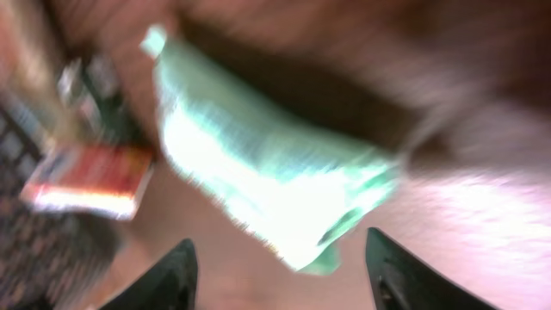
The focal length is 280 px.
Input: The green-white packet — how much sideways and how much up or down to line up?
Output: Right: 0.8 cm, up: 2.3 cm.
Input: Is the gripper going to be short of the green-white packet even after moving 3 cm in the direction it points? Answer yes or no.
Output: No.
